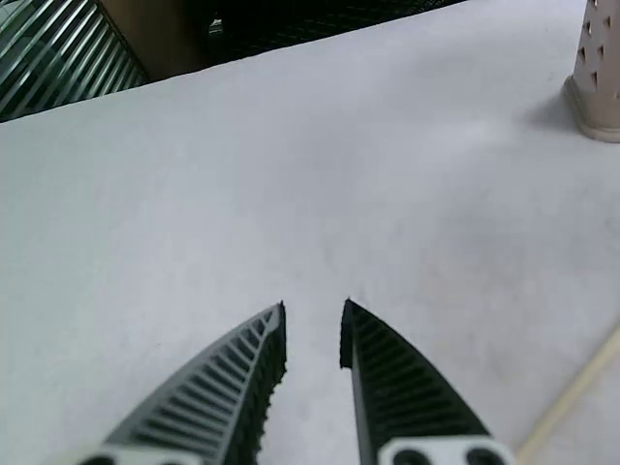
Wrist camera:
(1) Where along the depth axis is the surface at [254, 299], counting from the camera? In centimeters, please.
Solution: 25
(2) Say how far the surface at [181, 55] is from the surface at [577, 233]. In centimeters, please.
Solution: 106
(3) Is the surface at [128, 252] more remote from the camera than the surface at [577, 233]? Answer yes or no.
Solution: Yes
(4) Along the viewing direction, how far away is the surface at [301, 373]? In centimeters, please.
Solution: 22
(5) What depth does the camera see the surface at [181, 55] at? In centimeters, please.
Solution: 108
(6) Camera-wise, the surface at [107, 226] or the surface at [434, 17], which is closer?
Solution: surface at [107, 226]
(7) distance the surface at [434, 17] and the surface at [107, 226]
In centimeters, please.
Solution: 34
